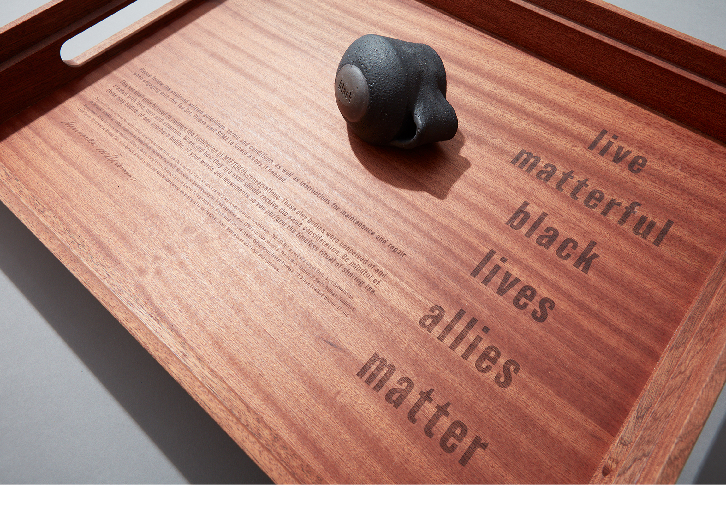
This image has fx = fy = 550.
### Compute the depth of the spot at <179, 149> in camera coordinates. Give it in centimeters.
40.9 centimeters

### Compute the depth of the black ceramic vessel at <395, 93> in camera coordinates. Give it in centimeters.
35.5 centimeters

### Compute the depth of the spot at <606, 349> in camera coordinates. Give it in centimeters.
32.5 centimeters

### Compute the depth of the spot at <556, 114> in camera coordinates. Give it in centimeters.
41.3 centimeters

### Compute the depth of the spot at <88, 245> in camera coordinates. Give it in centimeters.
36.7 centimeters

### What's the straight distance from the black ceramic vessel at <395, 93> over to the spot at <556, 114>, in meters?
0.137 meters

